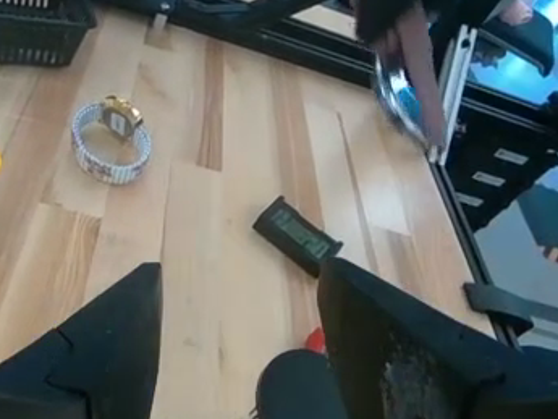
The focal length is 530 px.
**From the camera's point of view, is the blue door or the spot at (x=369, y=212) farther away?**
I'd need a view that shows the blue door, and this one doesn't.

**Which is nearest the camera out of the spot at (x=217, y=254) and the spot at (x=519, y=42)?**
the spot at (x=217, y=254)

**How far is the spot at (x=495, y=162) from me, looking through this camera?**
The depth is 28.7 inches.

**Give a pixel on the wristwatch, and its distance along the optical axis in inches.**
(x=110, y=141), 15.9 inches

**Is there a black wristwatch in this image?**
Nope.

